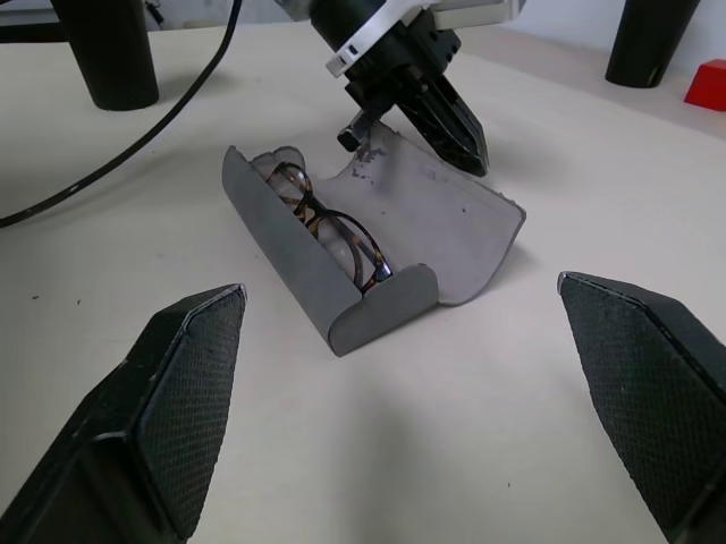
Operator: Does the case at column 442, row 232 lie beyond 100 millimetres of the camera? (yes/no)
Robot: yes
Operator: Camera distance of the point at column 670, row 520?
Robot: 65 millimetres
Operator: I'd like the distance from the camera to the point at column 348, row 384.
Robot: 187 millimetres
Operator: how far away is the point at column 284, row 277 from the camera in this shot
Robot: 231 millimetres
